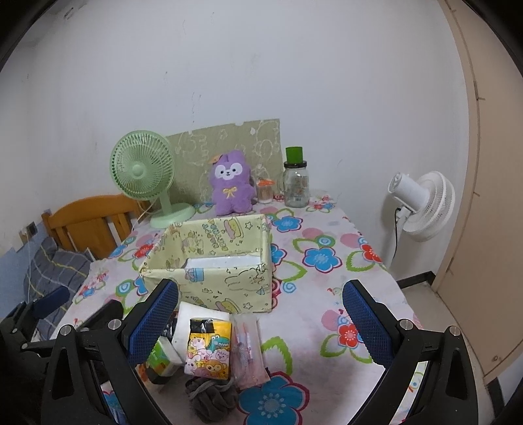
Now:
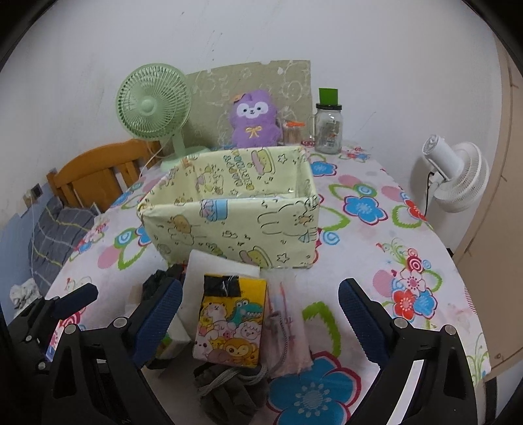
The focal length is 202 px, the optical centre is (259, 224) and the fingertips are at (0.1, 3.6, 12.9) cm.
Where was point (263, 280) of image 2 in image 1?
[229, 322]
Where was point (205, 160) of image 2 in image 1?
[188, 227]
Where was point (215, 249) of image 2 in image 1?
[198, 300]
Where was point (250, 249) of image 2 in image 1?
[223, 300]
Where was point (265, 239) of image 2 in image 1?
[232, 293]
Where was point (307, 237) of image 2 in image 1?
[262, 291]
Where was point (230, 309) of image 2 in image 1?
[208, 341]
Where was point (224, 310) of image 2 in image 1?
[203, 341]
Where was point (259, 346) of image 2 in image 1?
[228, 365]
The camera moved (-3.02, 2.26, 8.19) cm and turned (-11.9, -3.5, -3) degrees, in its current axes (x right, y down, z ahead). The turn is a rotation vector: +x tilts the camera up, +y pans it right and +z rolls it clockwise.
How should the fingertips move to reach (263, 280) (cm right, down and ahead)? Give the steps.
Same point in image 1: (229, 322)
Lens distortion: too large to triangulate
Depth ≈ 15.8 cm
Right of the camera = (x − centre x) × depth ÷ focal length = (263 − 259) × 15.8 ÷ 202 = 0.3 cm
Down from the camera = (y − centre y) × depth ÷ focal length = (280 − 224) × 15.8 ÷ 202 = 4.4 cm
From the fingertips = (right, down, depth) − fingertips = (0.3, 4.4, 15.8) − (0.1, 3.6, 12.9) = (0.2, 0.8, 2.9) cm
Is that point where the fingertips would close? no
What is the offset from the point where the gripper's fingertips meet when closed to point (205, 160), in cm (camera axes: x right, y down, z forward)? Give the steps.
Same point in image 1: (188, 227)
Lens distortion: too large to triangulate
Depth ≈ 30.6 cm
Right of the camera ≈ -8.8 cm
Down from the camera ≈ -10.3 cm
From the fingertips = (right, down, depth) − fingertips = (-8.8, -10.3, 30.6) − (0.1, 3.6, 12.9) = (-8.9, -13.9, 17.7) cm
Is that point where the fingertips would close? no
